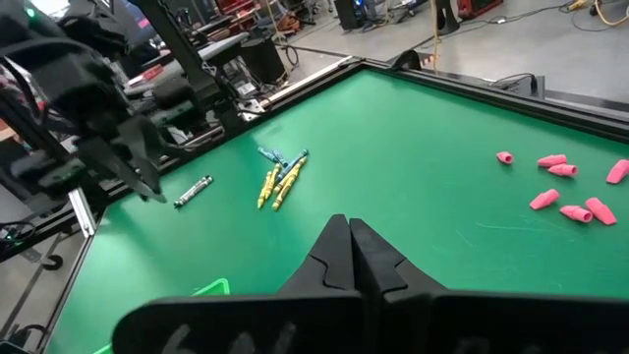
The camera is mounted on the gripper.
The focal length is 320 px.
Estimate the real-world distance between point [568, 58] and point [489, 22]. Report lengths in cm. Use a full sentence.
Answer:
Point [489, 22] lies at a distance from point [568, 58] of about 137.6 cm.
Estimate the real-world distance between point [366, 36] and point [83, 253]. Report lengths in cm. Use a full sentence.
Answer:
Point [83, 253] lies at a distance from point [366, 36] of about 430.6 cm.
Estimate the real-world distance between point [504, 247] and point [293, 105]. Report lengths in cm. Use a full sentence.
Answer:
Point [293, 105] lies at a distance from point [504, 247] of about 63.4 cm.
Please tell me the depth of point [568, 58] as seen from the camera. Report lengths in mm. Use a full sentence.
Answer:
Measured from the camera, point [568, 58] is 2177 mm away.
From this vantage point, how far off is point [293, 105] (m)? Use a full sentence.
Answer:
Relative to the camera, point [293, 105] sits at a depth of 0.824 m.
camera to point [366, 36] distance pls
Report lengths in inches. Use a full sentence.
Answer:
From the viewpoint of this photo, point [366, 36] is 167.1 in away.
